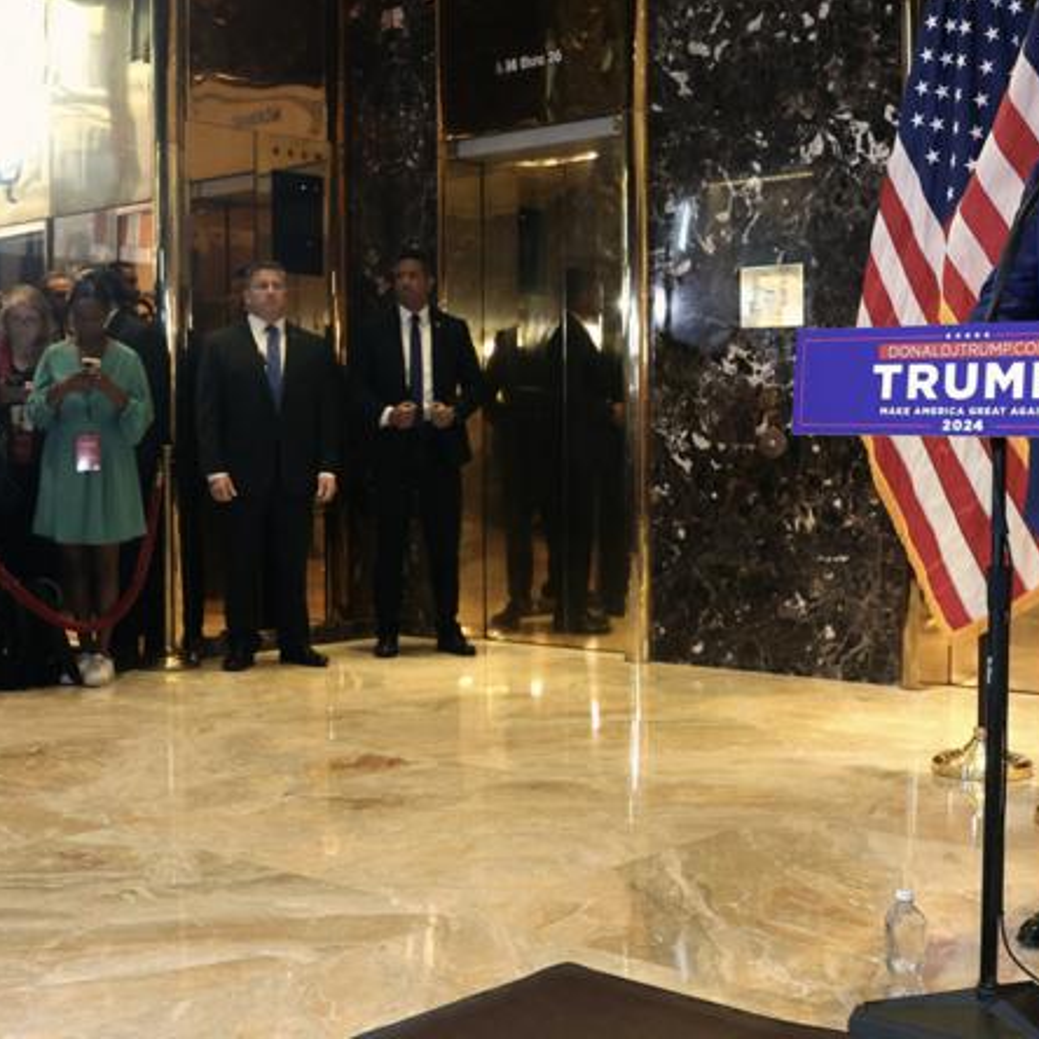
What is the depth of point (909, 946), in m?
3.156
